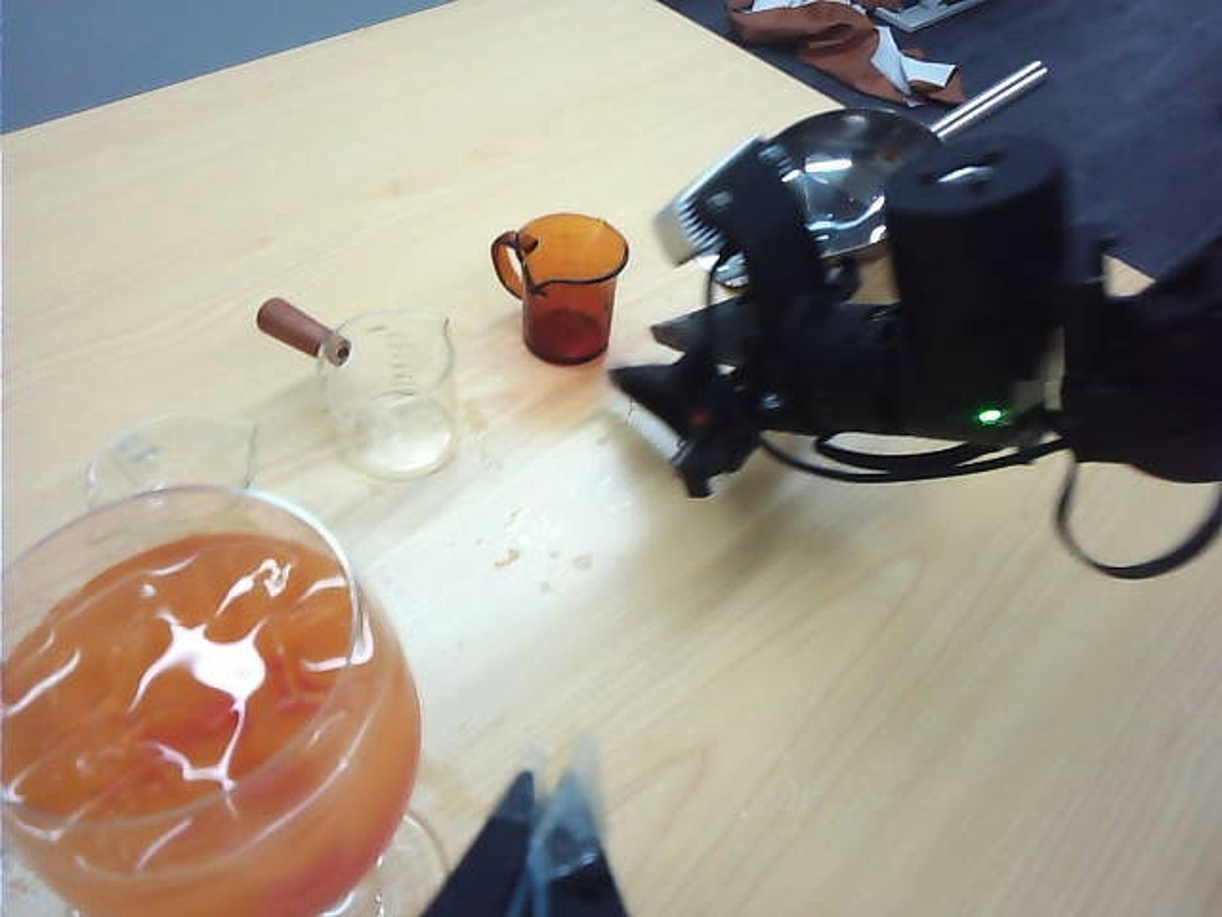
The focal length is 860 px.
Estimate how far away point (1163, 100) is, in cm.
244.9
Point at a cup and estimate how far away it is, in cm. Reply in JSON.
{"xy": [569, 256], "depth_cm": 45.0}
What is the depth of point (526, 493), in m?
0.421
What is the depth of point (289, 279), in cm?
49.8
